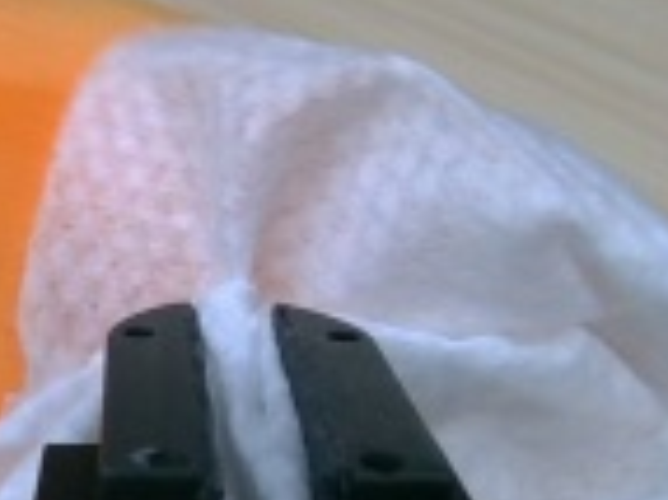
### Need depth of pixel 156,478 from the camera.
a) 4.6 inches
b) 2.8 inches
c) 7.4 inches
b) 2.8 inches

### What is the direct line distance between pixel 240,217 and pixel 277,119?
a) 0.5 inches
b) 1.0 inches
a) 0.5 inches

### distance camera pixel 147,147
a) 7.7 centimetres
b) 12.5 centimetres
b) 12.5 centimetres

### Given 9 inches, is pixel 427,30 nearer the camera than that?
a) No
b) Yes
a) No

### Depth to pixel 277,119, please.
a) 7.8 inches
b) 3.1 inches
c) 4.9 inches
c) 4.9 inches

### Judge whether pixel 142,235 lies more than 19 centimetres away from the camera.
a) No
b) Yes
a) No

